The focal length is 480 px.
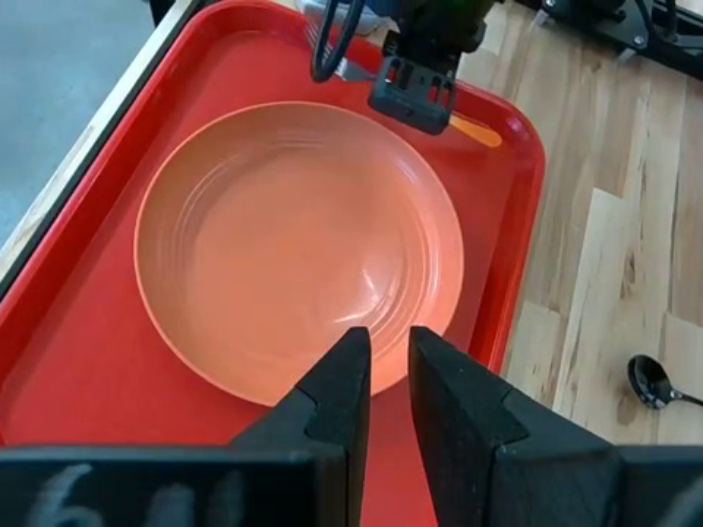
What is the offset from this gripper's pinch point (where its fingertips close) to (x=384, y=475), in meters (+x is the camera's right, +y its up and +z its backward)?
(0.015, -0.137, -0.241)

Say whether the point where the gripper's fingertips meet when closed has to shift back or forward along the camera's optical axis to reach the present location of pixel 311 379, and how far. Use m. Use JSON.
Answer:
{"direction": "back", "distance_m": 0.032}

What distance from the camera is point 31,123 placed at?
4.254 ft

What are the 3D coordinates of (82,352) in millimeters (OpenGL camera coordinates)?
(-196, -65, -342)

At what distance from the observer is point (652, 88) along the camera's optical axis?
1.799ft

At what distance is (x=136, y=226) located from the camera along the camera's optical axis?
0.34m

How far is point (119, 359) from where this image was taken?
0.34 m

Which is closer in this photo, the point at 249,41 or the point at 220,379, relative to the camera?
the point at 220,379

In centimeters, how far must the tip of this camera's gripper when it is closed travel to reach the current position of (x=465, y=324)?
30.8

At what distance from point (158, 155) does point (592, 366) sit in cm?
41.9

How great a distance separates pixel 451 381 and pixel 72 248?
36.2 centimetres

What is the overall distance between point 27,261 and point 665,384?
1.730 feet

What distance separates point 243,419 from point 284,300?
9.4cm

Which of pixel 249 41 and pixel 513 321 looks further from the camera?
pixel 249 41

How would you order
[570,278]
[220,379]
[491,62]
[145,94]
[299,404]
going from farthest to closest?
[491,62] → [570,278] → [145,94] → [220,379] → [299,404]

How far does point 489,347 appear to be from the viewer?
383 millimetres

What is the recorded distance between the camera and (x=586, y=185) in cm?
48.3

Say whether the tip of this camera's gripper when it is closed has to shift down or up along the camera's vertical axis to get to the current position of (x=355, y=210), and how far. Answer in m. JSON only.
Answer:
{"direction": "up", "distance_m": 0.067}

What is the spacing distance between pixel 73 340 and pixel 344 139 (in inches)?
10.58

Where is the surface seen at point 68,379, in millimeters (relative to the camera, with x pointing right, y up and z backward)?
(-202, -83, -334)

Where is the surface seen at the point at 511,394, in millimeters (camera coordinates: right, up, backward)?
(25, -20, -72)

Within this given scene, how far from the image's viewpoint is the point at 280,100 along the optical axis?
0.45m

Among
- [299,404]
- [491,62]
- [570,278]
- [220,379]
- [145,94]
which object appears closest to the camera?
[299,404]

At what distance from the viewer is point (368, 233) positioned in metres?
0.41

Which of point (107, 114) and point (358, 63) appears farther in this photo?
point (358, 63)

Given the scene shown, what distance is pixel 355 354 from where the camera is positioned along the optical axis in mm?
89

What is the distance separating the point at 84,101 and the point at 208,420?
1328 millimetres
